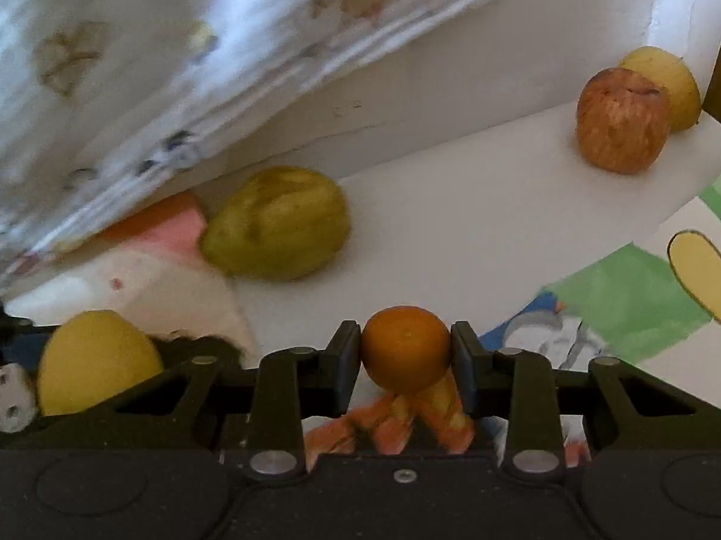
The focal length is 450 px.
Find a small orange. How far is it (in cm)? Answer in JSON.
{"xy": [405, 343], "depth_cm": 13.3}
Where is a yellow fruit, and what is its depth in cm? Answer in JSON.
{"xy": [668, 71], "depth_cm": 25.6}
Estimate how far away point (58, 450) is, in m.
0.045
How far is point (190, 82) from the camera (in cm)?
16.4
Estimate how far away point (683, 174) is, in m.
0.251
